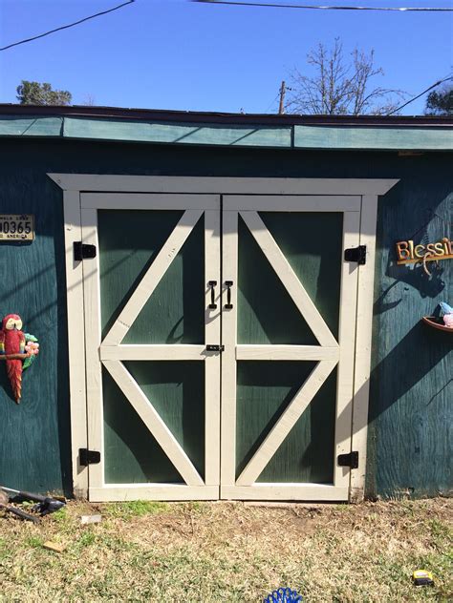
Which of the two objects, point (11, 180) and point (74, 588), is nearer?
point (74, 588)

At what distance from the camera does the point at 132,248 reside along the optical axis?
310 centimetres

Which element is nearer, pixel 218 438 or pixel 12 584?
pixel 12 584

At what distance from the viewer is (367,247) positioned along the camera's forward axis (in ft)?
10.2

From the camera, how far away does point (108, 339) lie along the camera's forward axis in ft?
10.3

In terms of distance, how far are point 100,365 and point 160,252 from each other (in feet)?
2.92

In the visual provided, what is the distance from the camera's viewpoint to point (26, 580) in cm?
253

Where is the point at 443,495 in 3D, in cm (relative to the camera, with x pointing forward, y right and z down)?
(334, 160, 143)

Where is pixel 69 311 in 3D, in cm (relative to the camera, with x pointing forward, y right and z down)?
(309, -107, 7)

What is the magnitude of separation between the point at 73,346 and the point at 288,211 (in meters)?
1.73

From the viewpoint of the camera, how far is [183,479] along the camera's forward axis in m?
3.28

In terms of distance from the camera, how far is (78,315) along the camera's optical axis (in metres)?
3.10

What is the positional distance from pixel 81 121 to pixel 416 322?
2.60 metres

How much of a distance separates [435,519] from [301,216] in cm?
227

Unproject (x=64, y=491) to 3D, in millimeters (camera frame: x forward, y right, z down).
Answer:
(3254, -1158, 1362)

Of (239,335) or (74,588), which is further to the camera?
(239,335)

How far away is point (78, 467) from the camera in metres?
3.22

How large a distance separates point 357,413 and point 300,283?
1.01 meters

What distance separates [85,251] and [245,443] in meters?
1.75

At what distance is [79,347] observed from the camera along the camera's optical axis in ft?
10.3

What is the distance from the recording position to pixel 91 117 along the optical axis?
283 cm
